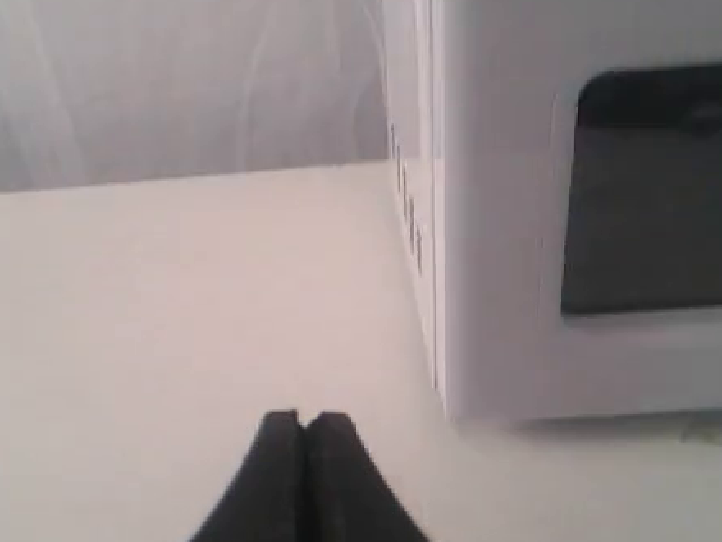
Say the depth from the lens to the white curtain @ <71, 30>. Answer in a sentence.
From where the picture was taken, the white curtain @ <71, 30> is about 25.5 inches away.
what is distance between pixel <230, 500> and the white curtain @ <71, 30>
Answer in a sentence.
The distance separating pixel <230, 500> and the white curtain @ <71, 30> is roughly 25.3 inches.
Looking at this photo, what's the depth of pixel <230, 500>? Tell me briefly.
Along the camera's viewing axis, pixel <230, 500> is 3.5 inches out.
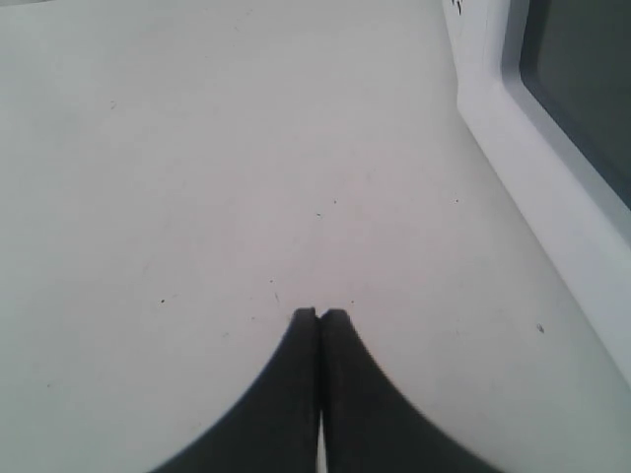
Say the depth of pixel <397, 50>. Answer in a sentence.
From where the picture was taken, pixel <397, 50> is about 18.8 inches away.
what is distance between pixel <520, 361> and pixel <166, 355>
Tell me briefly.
The distance separating pixel <520, 361> and pixel <166, 355> is roughly 7.4 inches.
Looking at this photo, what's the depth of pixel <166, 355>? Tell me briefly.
Along the camera's viewing axis, pixel <166, 355> is 10.7 inches out.
